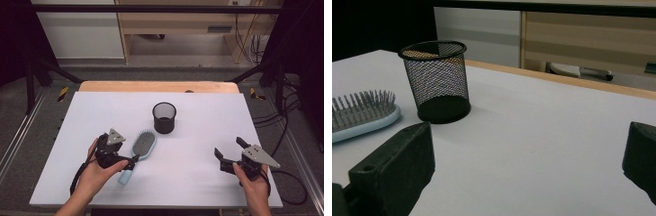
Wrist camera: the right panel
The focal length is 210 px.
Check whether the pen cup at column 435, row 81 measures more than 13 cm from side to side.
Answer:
no
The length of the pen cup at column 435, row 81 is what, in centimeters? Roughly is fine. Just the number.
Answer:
13
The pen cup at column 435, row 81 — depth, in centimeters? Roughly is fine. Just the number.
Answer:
27
